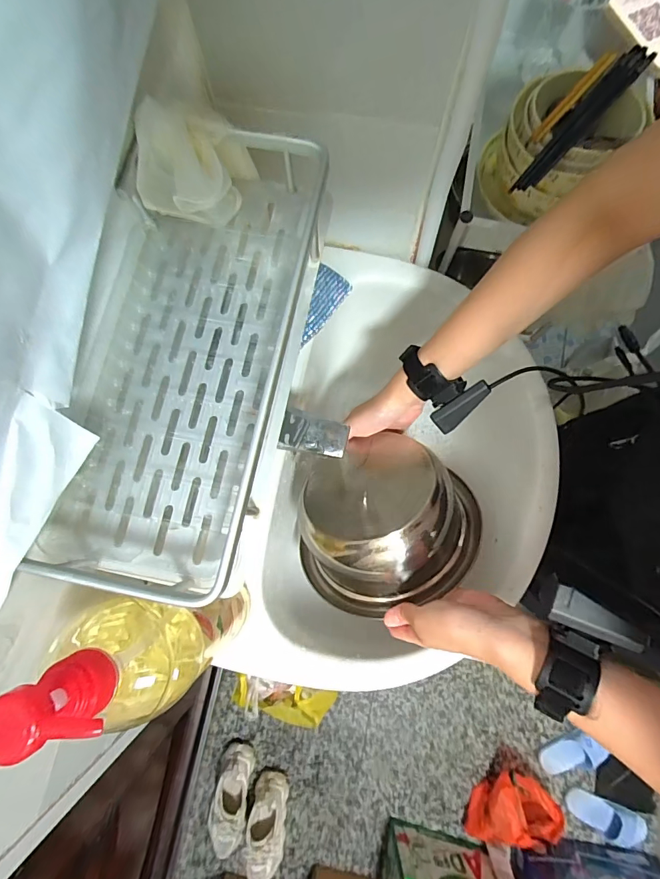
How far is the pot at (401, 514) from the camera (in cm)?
45.2
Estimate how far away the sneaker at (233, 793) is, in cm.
117.2
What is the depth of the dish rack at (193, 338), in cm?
28.1
